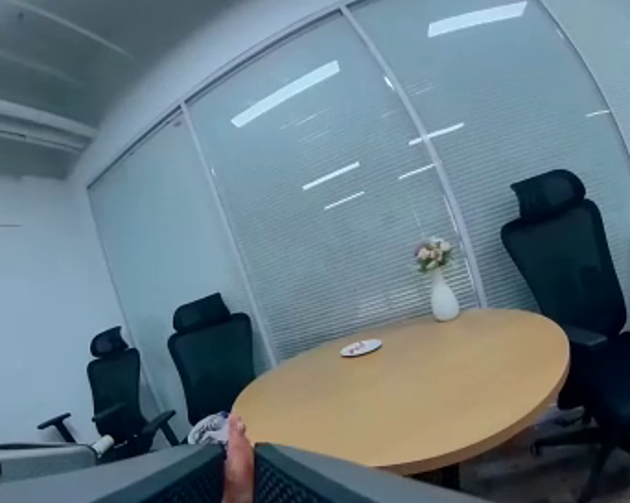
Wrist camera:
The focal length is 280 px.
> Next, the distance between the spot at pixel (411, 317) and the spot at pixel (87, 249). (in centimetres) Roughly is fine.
224 cm.
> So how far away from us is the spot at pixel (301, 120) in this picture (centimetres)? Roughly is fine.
145 cm.
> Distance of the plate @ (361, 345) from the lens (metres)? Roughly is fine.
1.02 m.
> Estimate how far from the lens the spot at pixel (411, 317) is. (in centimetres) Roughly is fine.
131 cm.
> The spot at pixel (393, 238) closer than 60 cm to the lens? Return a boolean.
False
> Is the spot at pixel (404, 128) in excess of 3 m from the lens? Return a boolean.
False
